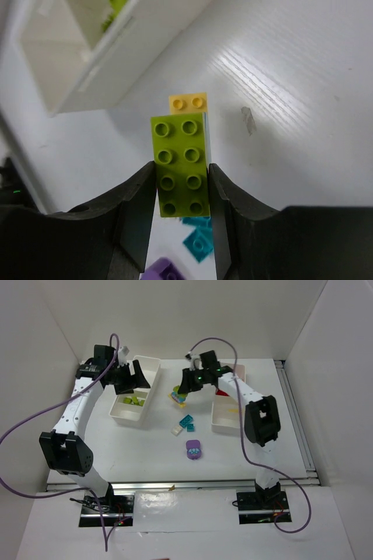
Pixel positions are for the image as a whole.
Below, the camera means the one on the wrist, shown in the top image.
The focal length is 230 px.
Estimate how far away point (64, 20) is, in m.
0.323
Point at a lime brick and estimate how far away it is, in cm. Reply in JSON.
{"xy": [180, 146], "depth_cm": 13.6}
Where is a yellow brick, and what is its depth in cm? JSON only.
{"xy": [188, 104], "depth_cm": 14.8}
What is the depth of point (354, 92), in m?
0.198
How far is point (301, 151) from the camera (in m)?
0.224
